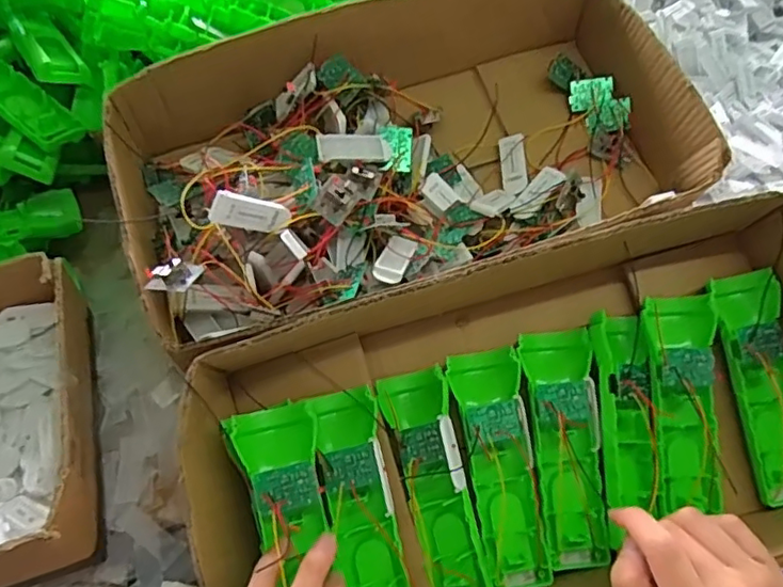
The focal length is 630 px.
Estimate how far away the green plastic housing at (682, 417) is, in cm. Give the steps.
Opposite edges: (678, 297), (686, 507)
Actual span ≈ 14.6 cm
Span in the image = √((686 − 678)² + (507 − 297)²) = 210 px
Distance = focal length × actual span ÷ span in the image = 630 × 14.6 ÷ 210 = 43.8 cm
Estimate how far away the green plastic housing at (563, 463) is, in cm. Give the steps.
Opposite edges: (551, 331), (585, 569)
Actual span ≈ 16.4 cm
Span in the image = √((585 − 551)² + (569 − 331)²) = 240 px
Distance = focal length × actual span ÷ span in the image = 630 × 16.4 ÷ 240 = 43.0 cm
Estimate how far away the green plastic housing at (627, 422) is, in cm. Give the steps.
Opposite edges: (616, 316), (635, 507)
Actual span ≈ 13.4 cm
Span in the image = √((635 − 616)² + (507 − 316)²) = 192 px
Distance = focal length × actual span ÷ span in the image = 630 × 13.4 ÷ 192 = 44.0 cm
